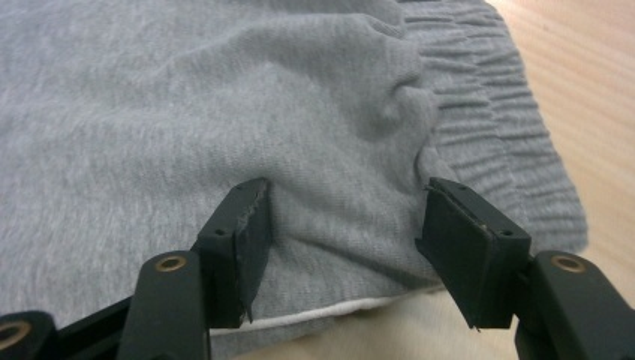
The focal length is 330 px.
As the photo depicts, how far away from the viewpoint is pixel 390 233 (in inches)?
4.01

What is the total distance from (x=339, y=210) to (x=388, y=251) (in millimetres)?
20

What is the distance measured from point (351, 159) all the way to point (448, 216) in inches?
1.70

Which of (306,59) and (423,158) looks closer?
(423,158)

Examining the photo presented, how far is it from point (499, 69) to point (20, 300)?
0.641ft

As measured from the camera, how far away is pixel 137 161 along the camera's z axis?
11.3cm

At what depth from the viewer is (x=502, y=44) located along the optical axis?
0.507ft

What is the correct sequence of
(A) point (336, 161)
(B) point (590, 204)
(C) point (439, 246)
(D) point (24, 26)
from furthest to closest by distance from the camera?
(D) point (24, 26)
(B) point (590, 204)
(A) point (336, 161)
(C) point (439, 246)

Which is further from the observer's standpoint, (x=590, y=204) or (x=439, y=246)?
(x=590, y=204)

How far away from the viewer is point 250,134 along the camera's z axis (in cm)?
11.5

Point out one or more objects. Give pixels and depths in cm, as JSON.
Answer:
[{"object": "gathered waistband", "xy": [485, 135], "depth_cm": 12.4}]

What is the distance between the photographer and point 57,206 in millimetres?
107

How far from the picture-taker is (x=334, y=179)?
109mm

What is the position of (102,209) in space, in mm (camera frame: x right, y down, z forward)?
(-71, 9, 107)

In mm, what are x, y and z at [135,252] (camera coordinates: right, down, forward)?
(-55, 22, 99)

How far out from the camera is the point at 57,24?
161mm

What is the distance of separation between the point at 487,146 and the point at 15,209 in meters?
0.17

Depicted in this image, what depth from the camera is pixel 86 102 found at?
13.5cm
